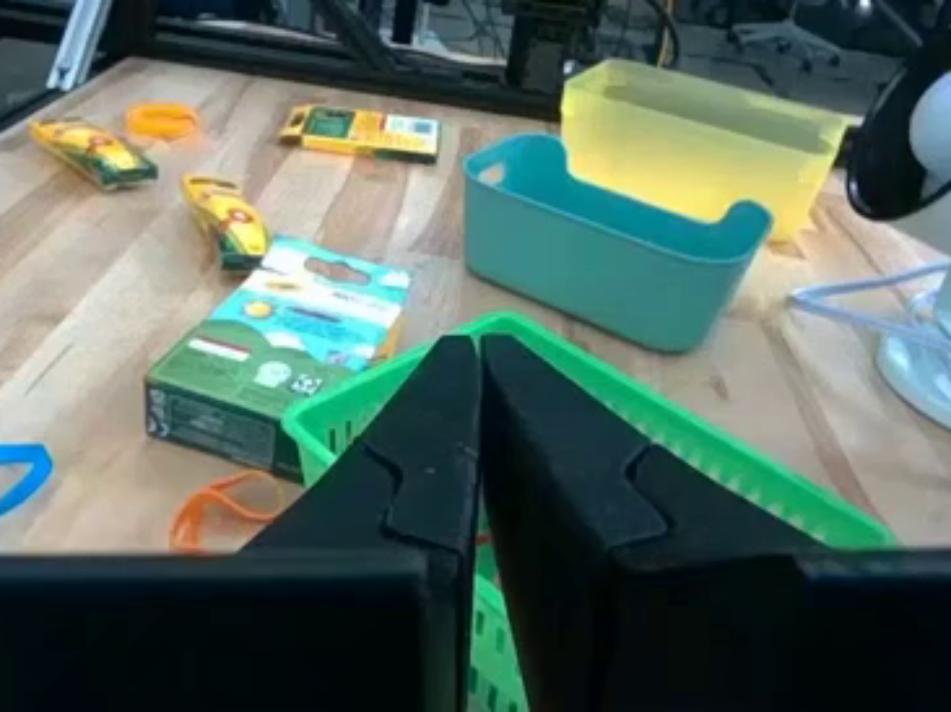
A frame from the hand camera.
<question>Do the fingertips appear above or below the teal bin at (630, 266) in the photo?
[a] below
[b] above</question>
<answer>a</answer>
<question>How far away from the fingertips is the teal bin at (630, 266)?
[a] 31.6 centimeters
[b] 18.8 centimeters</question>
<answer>a</answer>
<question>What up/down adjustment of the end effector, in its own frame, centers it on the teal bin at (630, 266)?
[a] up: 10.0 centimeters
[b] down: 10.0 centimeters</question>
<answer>b</answer>
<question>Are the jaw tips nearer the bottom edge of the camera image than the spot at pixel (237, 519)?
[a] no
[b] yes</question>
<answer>a</answer>
